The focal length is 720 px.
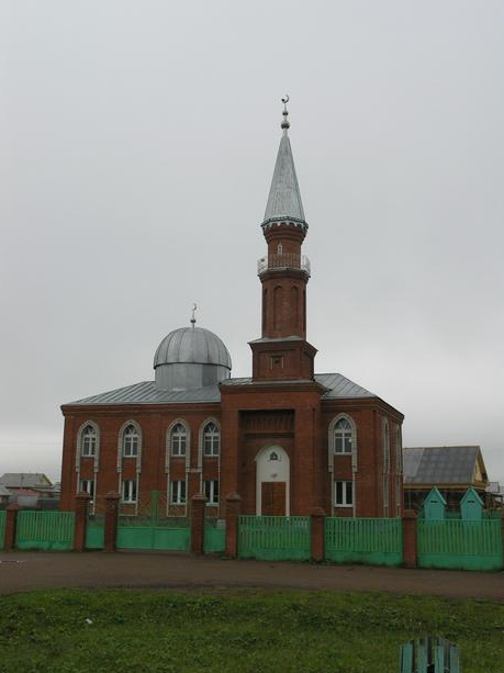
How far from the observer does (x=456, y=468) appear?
159ft

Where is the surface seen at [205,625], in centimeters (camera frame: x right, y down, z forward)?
(-74, 464, 1150)

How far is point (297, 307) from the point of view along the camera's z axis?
30281mm

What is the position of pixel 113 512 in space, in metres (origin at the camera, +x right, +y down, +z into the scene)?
(-4.26, 5.42, 22.10)

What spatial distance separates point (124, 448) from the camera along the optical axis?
32933 millimetres

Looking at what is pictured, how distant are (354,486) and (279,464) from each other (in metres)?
3.18

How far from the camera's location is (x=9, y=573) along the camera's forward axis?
54.3ft

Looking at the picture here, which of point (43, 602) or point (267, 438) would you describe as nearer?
point (43, 602)

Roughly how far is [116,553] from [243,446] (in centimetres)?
928

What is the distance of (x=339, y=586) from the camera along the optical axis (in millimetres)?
14819

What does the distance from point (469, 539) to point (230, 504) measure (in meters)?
6.69

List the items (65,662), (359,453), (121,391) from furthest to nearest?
1. (121,391)
2. (359,453)
3. (65,662)

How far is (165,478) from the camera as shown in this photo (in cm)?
3198

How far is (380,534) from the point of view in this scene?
1920 centimetres

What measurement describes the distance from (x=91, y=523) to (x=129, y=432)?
10709 mm

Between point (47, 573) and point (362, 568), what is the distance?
7.87m

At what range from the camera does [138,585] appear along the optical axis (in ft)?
47.9

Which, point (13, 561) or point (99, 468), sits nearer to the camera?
point (13, 561)

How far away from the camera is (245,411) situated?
29342 mm

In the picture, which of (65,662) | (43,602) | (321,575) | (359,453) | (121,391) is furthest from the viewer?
(121,391)

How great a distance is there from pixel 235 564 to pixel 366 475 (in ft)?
37.8

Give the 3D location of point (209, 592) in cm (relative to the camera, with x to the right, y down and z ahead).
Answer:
(-83, 493, 1379)

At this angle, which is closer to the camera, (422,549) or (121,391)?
(422,549)
